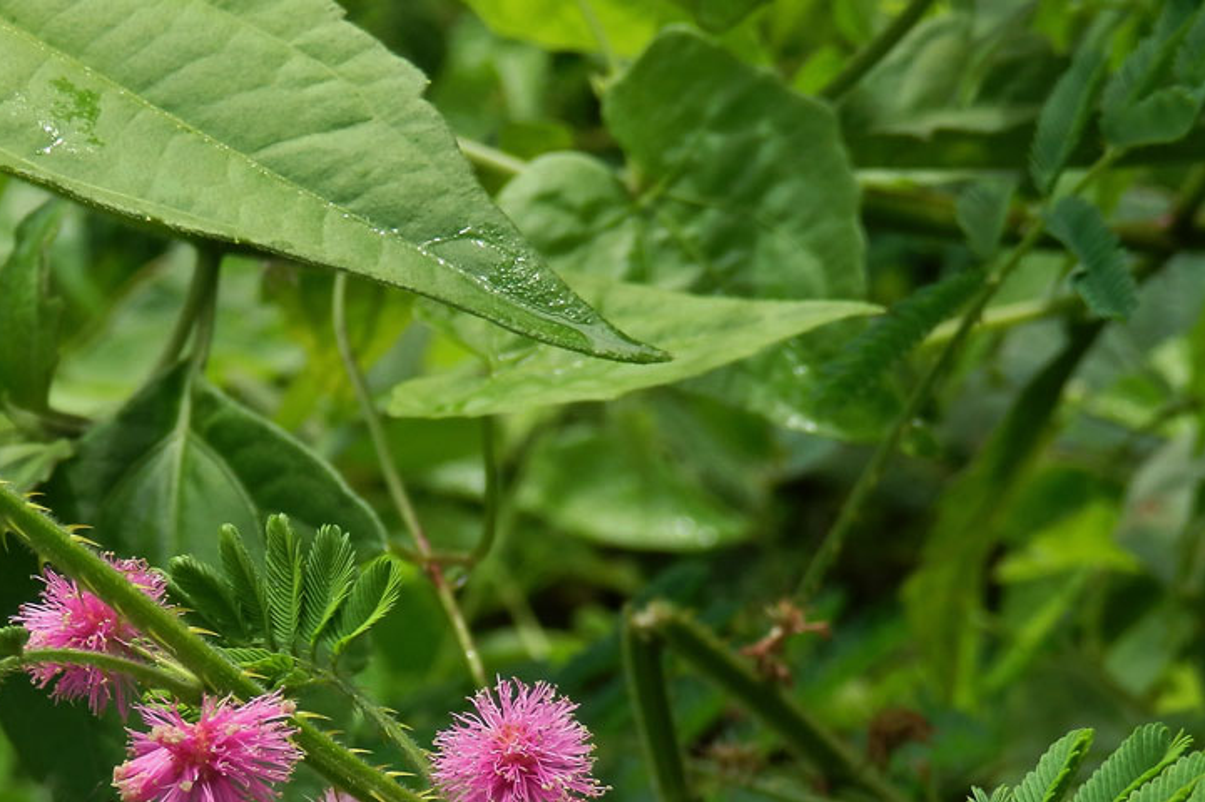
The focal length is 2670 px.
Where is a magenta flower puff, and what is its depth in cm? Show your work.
Location: (211, 762)
Endpoints: (117, 792), (288, 736)
Apparent size = sqrt((288 - 117)**2 + (792 - 736)**2) = 180 px
True size ~ 1.7 cm
Distance = focal length * true size / apparent size = 2670 * 1.7 / 180 = 25.2 cm
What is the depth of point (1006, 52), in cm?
39.3
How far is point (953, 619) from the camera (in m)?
0.430
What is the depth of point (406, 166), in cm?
25.6
